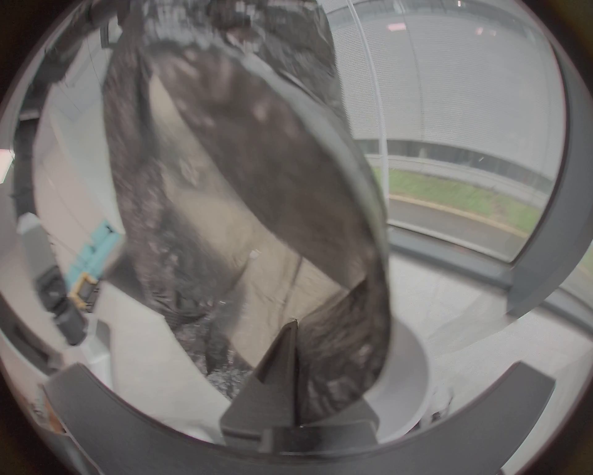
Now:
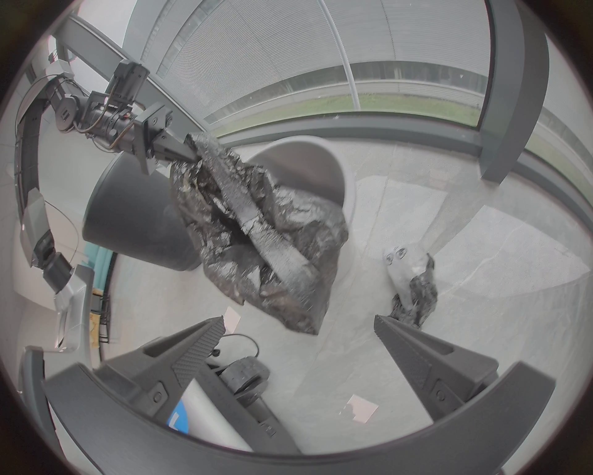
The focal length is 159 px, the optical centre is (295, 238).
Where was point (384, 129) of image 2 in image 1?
[435, 258]
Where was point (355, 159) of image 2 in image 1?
[403, 283]
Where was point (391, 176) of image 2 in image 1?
[432, 309]
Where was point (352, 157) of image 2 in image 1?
[400, 280]
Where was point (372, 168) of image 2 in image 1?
[416, 297]
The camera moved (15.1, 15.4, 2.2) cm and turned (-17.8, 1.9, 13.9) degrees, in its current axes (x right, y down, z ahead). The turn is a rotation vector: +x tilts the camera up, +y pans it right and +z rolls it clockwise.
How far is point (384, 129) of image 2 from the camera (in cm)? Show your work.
In image 1: (435, 258)
Lens distortion: too large to triangulate
Estimated depth: about 37.6 cm
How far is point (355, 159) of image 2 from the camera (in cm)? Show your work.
In image 1: (403, 283)
Lens distortion: too large to triangulate
Estimated depth: about 43.3 cm
